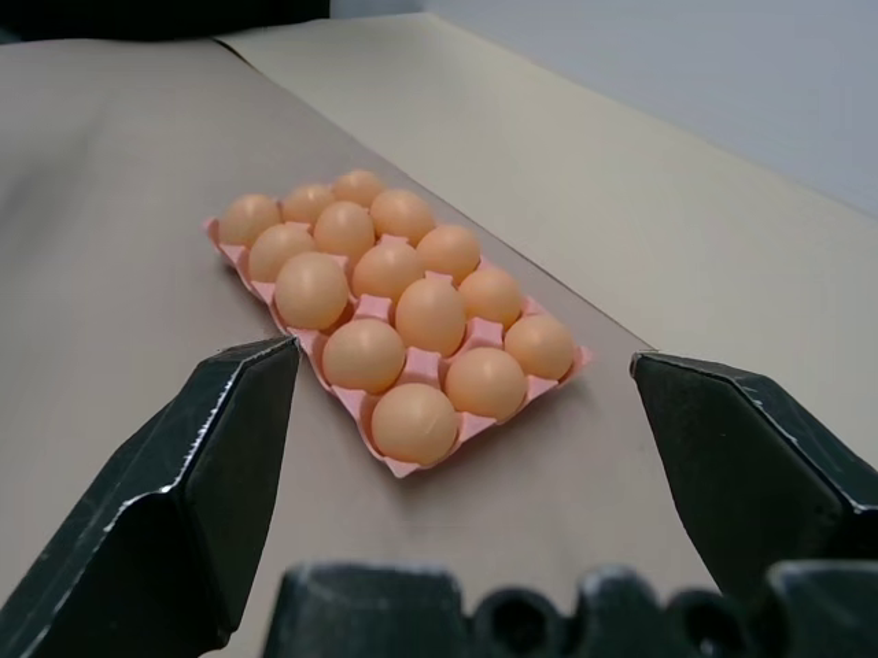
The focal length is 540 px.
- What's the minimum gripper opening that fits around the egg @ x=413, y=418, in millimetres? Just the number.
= 39
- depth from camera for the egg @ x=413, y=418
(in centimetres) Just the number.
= 23.7
